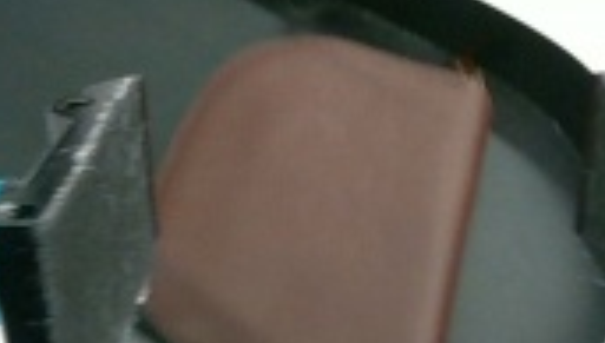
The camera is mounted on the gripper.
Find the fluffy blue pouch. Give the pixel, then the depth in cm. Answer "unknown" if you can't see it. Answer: unknown
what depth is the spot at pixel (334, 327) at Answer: approximately 18.7cm
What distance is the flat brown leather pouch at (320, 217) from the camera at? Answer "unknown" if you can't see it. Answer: approximately 20.3cm
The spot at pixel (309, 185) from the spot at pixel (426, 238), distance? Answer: approximately 3.4cm
